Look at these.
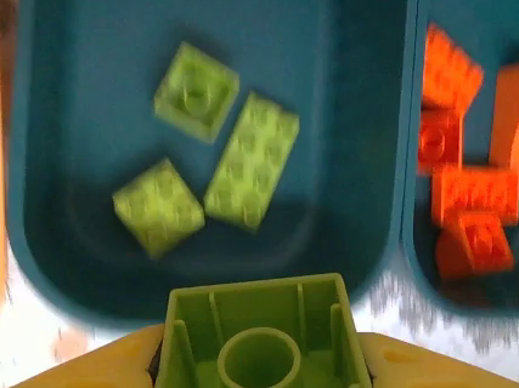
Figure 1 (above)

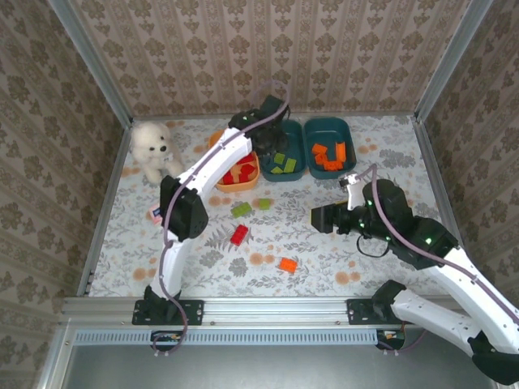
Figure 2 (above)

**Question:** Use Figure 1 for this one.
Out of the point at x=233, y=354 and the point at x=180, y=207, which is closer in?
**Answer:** point at x=233, y=354

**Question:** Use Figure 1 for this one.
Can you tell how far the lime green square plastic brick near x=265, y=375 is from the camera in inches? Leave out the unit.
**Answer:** 3.2

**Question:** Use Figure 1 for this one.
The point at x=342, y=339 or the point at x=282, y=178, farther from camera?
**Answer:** point at x=282, y=178

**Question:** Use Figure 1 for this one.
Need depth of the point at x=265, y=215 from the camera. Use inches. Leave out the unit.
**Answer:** 10.3

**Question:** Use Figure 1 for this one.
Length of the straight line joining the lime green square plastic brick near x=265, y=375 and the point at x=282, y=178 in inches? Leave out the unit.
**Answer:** 7.4

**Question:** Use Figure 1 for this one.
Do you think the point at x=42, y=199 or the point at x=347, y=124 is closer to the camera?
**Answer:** point at x=42, y=199

